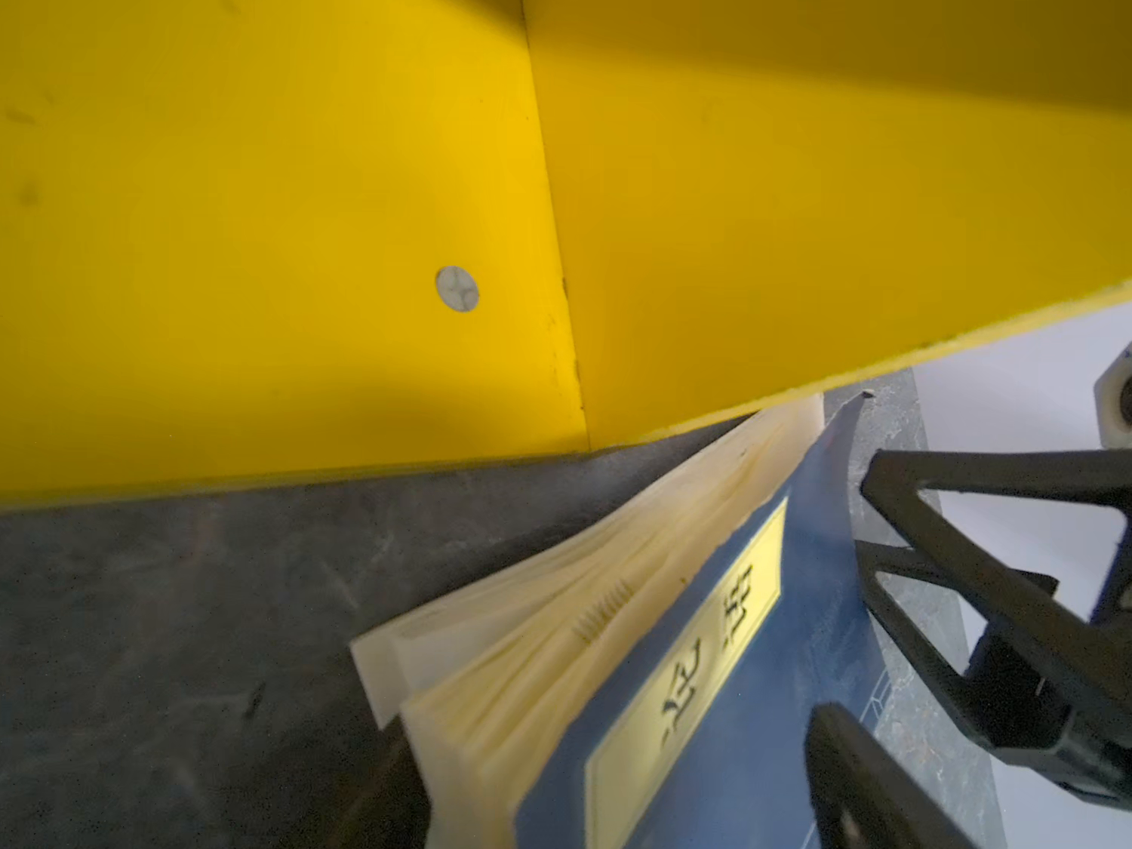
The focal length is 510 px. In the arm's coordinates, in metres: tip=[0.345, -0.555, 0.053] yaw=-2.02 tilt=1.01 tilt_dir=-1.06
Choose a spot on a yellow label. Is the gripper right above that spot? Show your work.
Yellow label: pixel (676, 712)
Going straight down, the gripper lands at: (537, 722)
Gap right in the picture ≈ 0.019 m
Gap up in the picture ≈ 0.002 m
Picture right, in the arm's axes = (cos(yaw), sin(yaw)) = (cos(-2.02), sin(-2.02)) = (-0.434, -0.901)
Picture up, in the arm's axes = (-sin(yaw), cos(yaw)) = (0.901, -0.434)
Move = gap right * picture right + gap up * picture up = 0.019 * (-0.434, -0.901) + 0.002 * (0.901, -0.434) = (-0.006, -0.018) m
Target = tip + move = (0.345, -0.555) + (-0.006, -0.018) = (0.339, -0.573) m
Distance to move = sqrt((-0.006)^2 + (-0.018)^2) = 0.019 m
Lined up (within 0.02 m)? 0.019 < 0.02, so yes
